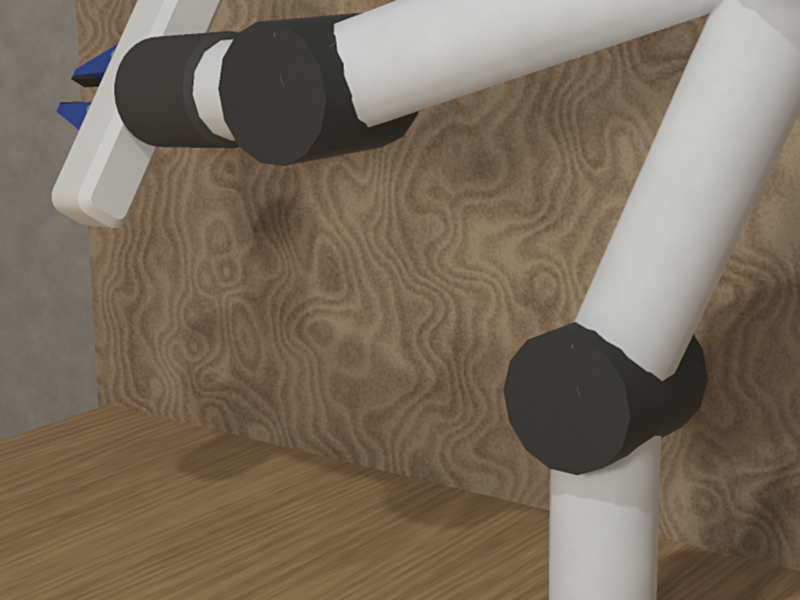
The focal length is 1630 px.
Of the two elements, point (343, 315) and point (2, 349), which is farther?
point (2, 349)

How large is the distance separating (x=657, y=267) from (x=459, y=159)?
33.6cm

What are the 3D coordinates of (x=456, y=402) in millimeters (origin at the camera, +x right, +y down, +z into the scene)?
(36, 66, 1054)

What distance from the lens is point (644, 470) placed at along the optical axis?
2.428 feet

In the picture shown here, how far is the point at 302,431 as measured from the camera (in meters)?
1.14

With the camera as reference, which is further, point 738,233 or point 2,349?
point 2,349

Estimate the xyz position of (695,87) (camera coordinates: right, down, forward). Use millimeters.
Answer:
(121, -87, 668)

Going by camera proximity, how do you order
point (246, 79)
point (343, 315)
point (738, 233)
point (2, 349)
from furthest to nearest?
point (2, 349) > point (343, 315) > point (246, 79) > point (738, 233)

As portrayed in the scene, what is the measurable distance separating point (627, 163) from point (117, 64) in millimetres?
295

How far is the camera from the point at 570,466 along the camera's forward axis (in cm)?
72.8

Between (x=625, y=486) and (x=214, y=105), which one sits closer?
(x=625, y=486)

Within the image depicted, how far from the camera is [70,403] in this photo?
3857 mm

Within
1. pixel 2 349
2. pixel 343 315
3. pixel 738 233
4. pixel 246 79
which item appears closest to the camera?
pixel 738 233

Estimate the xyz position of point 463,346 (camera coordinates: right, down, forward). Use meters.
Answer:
(0.041, 0.030, 1.042)

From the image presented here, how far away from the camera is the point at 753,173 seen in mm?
676

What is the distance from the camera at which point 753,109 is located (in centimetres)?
65.9

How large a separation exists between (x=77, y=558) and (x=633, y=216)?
0.43 m

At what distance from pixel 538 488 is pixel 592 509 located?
0.948 feet

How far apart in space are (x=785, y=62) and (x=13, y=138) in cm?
328.3

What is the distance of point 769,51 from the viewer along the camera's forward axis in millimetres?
647

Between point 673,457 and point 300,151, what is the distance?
34.7 cm

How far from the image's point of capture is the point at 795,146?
881 millimetres

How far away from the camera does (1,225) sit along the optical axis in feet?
12.52
